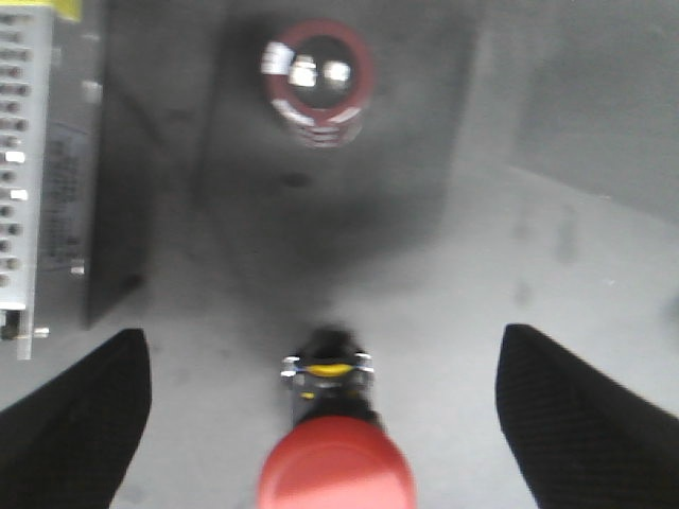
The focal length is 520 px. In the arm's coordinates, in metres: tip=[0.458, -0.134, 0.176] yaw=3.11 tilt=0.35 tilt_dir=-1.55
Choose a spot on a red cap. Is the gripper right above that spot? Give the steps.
Red cap: pixel (335, 461)
Where the gripper would land: (325, 302)
Offset right in the image ≈ 0.003 m
Offset up in the image ≈ -0.026 m
Image right, in the arm's axes = (cos(yaw), sin(yaw)) = (cos(3.11), sin(3.11)) = (-1.000, 0.032)
Image up, in the arm's axes = (-sin(yaw), cos(yaw)) = (-0.032, -1.000)
Move = offset right × image right + offset up × image up = 0.003 × (-1.000, 0.032) + (-0.026) × (-0.032, -1.000) = (-0.002, 0.026) m
Target = tip + move = (0.458, -0.134) + (-0.002, 0.026) = (0.456, -0.108) m
Distance to move = √((-0.002)² + 0.026²) = 0.026 m
Lined up (within 0.02 m)? 0.026 ≥ 0.02, so no
